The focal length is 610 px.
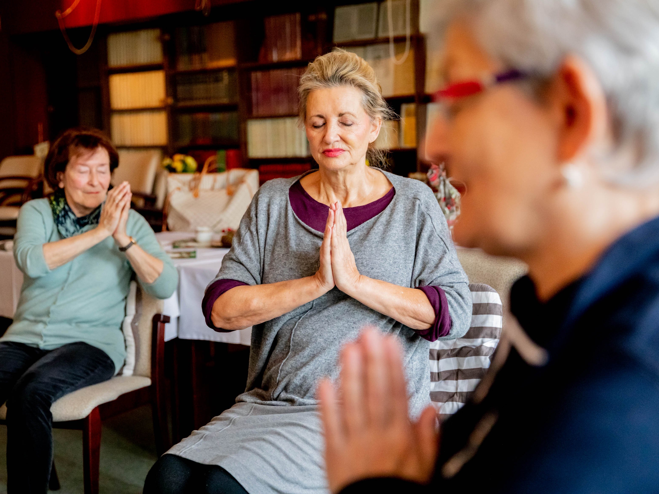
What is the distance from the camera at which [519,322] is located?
572 mm

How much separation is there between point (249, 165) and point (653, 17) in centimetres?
537

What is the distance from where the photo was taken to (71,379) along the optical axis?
75.4 inches

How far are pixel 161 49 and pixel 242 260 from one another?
16.2 feet

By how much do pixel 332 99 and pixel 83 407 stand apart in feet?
3.99

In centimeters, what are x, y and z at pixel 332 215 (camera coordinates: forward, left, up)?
(140, -1, 7)

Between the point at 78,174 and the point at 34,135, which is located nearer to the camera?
the point at 78,174

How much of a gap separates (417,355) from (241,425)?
46 cm

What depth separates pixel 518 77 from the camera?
1.56 feet

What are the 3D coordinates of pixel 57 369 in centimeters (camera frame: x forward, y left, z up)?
(189, 86, -39)

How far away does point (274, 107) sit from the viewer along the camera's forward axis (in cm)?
546

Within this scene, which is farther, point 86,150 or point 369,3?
point 369,3

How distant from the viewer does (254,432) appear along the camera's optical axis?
4.36 ft

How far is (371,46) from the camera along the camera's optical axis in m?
4.97

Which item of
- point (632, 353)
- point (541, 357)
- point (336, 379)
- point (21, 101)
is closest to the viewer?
point (632, 353)

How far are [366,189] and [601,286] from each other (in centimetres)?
118

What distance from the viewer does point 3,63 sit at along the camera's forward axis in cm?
617

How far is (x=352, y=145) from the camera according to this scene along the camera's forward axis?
1.58 m

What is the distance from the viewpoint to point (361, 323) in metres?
1.45

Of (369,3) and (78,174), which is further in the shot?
(369,3)

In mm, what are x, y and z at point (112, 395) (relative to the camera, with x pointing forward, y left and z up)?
(1971, 713, -489)

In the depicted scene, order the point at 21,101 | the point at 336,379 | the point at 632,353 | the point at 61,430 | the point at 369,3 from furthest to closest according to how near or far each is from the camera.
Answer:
1. the point at 21,101
2. the point at 369,3
3. the point at 61,430
4. the point at 336,379
5. the point at 632,353

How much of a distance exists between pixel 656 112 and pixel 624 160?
0.13ft
